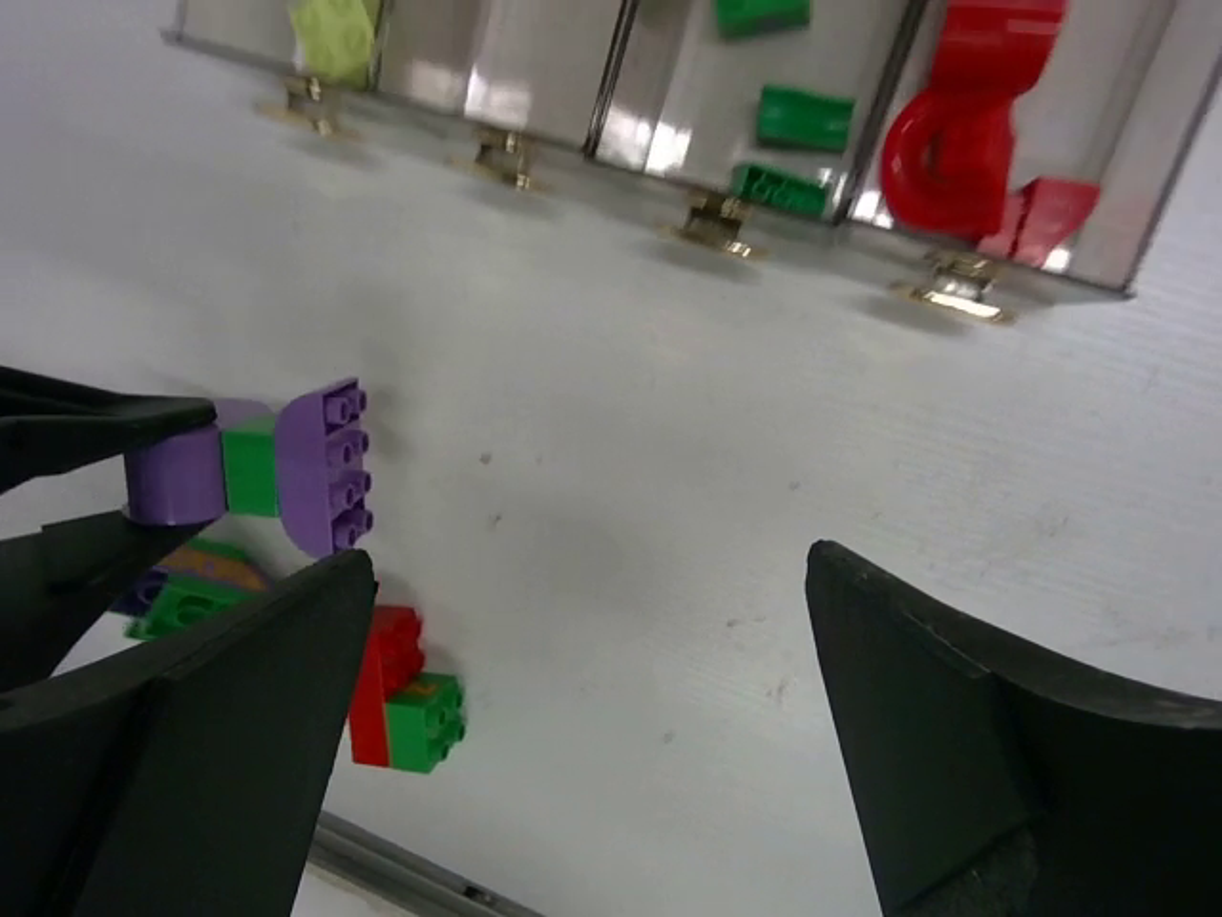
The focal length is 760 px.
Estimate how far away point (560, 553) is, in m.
0.33
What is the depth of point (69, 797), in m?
0.07
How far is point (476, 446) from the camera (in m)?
0.33
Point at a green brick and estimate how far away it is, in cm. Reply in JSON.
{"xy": [426, 717], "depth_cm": 32.2}
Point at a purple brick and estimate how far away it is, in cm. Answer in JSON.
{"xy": [325, 482], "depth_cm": 25.8}
